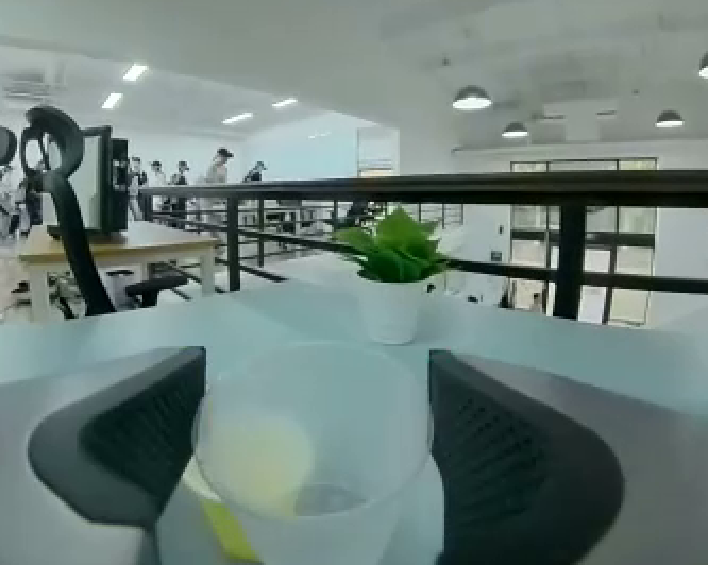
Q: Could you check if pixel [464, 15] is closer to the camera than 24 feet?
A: yes
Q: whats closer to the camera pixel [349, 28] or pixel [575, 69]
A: In the depth comparison of pixel [349, 28] and pixel [575, 69], the closer one is pixel [349, 28].
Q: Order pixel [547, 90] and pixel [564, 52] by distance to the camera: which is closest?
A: Of pixel [547, 90] and pixel [564, 52], the lower depth value goes to pixel [564, 52].
